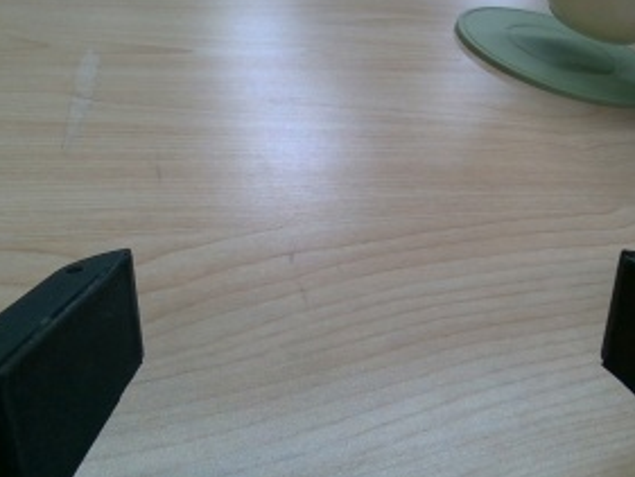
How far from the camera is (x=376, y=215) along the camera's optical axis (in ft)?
0.65

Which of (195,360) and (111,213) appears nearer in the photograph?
(195,360)

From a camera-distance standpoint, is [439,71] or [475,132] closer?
[475,132]

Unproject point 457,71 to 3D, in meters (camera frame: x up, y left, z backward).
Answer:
(0.108, -0.091, -0.315)

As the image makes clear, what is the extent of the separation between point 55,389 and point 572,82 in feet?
1.16

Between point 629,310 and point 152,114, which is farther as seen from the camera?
point 152,114

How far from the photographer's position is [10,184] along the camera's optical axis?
180 mm

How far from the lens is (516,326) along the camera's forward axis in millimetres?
168

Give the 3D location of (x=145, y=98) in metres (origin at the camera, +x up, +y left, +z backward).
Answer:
(0.066, 0.081, -0.234)

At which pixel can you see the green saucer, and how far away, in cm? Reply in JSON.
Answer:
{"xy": [570, 59], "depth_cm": 35.3}

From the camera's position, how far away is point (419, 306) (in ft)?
0.55

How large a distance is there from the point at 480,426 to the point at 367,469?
0.04 meters

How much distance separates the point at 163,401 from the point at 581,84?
0.32 metres

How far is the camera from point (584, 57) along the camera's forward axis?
36.0 cm

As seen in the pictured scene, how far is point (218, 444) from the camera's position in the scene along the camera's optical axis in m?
0.12

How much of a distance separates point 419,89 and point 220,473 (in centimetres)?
23.6

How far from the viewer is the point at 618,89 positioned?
32.8 centimetres

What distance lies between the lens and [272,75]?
0.27 meters
